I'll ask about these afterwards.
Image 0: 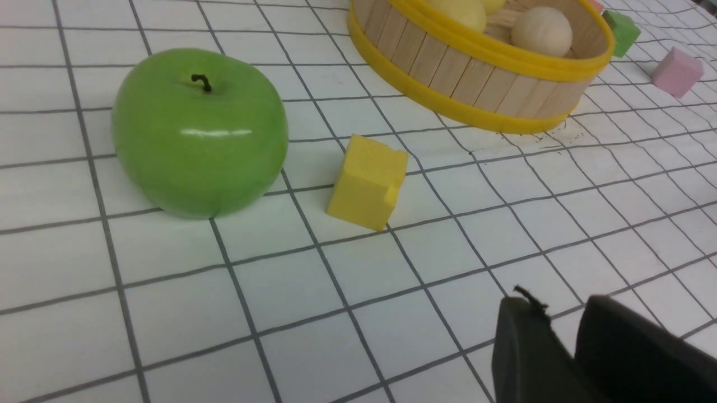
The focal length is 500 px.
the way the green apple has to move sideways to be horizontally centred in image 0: right.
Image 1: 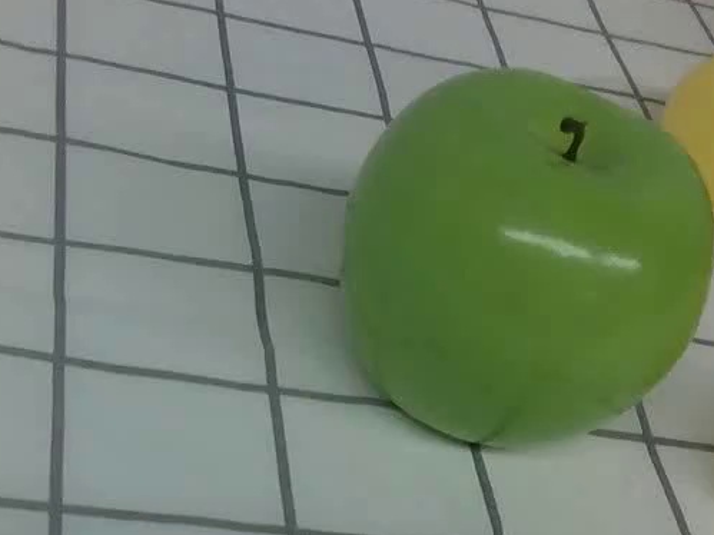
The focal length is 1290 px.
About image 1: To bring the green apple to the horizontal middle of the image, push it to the left.
